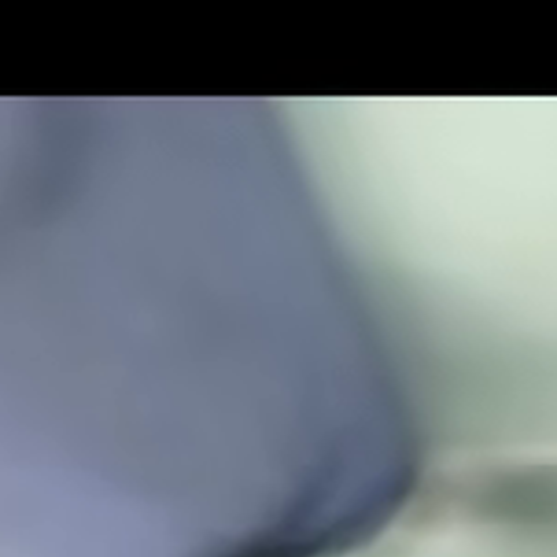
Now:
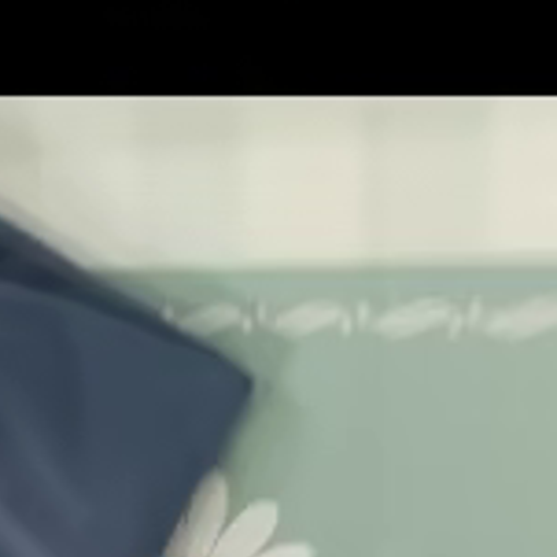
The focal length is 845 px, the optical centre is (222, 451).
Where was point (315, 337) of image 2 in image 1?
out of view
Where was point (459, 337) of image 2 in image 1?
out of view
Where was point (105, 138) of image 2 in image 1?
out of view
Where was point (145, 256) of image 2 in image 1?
out of view
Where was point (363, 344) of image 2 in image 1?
out of view
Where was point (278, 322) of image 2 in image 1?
out of view
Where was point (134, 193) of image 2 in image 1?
out of view
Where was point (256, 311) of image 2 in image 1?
out of view
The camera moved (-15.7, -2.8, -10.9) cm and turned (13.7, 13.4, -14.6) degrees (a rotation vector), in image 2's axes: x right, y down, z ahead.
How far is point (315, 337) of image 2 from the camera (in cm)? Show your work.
In image 1: out of view, so can't triangulate
Depth by eye ≈ 30.0 cm
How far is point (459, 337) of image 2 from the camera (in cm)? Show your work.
In image 1: out of view, so can't triangulate
Depth by eye ≈ 27.9 cm
